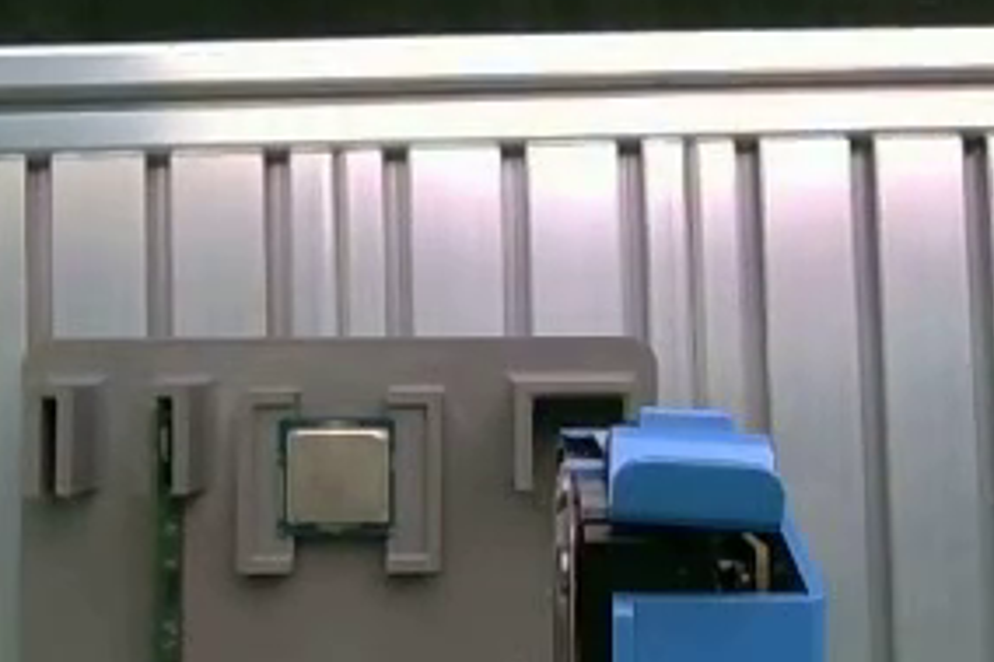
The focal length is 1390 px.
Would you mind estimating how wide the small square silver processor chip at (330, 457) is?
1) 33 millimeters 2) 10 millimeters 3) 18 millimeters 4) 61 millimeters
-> 1
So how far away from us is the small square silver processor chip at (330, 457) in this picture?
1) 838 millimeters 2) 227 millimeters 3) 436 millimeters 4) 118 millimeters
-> 3
